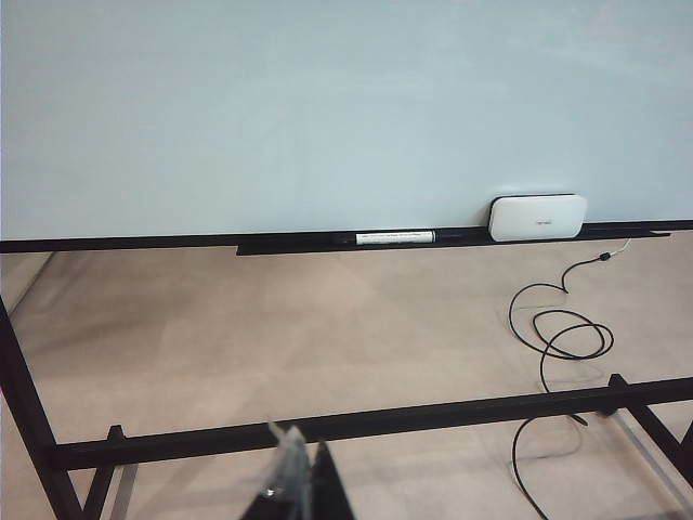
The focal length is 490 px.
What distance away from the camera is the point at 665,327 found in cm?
163.9

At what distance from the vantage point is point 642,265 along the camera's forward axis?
78.90 inches

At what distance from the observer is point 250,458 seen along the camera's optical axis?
1.163m

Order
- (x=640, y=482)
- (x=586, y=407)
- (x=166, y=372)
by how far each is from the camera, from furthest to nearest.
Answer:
(x=166, y=372) → (x=640, y=482) → (x=586, y=407)

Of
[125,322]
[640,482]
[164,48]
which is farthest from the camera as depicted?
[125,322]

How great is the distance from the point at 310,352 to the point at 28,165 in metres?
1.041

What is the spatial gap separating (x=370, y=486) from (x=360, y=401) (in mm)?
257

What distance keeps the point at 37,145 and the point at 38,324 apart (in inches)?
50.79

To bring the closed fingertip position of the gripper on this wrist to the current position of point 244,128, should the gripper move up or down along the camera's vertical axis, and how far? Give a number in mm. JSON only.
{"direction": "up", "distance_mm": 191}

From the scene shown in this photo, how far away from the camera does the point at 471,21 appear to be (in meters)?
0.546

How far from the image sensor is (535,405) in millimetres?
873

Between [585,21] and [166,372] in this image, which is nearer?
[585,21]

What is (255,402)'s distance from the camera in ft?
4.312

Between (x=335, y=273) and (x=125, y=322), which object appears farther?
(x=335, y=273)

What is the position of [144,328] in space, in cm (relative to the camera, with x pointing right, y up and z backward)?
(-67.6, -21.5, -157.7)

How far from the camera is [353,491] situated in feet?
3.583

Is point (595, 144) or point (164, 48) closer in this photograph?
point (164, 48)

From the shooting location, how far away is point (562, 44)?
0.575m

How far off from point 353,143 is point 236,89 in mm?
146

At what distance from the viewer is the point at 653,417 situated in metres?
1.164

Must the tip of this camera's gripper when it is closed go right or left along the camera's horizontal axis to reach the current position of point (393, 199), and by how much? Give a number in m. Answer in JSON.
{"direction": "right", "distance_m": 0.059}

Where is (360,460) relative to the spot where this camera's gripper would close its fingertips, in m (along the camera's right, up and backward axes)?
(0.019, -0.433, -1.067)

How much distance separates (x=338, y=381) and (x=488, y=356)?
468 mm

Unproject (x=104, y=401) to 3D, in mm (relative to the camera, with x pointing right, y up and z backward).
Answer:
(-665, -371, -1308)

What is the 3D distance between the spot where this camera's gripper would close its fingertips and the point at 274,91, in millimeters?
517

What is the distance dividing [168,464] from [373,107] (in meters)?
0.977

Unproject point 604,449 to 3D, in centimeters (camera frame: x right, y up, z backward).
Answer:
(60.8, -45.9, -120.8)
